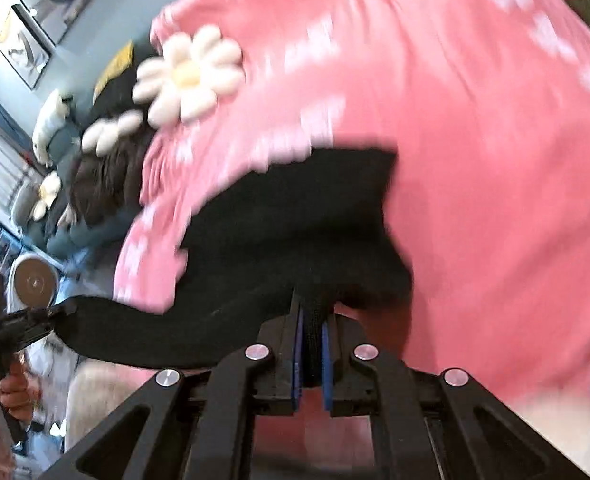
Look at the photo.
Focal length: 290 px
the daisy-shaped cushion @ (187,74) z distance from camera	42.1 inches
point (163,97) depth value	40.5 inches
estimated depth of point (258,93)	34.1 inches
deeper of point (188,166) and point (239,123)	Point (188,166)
